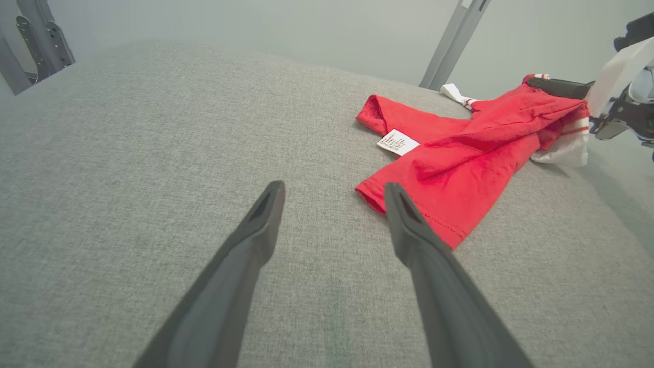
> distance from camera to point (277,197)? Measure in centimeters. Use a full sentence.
The depth of point (277,197) is 9.5cm.
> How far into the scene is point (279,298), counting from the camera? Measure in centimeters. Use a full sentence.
The range from the camera to point (279,298) is 13.8cm.
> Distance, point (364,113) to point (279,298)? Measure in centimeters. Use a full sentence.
Measured point to point, point (364,113) and point (279,298) are 19.4cm apart.
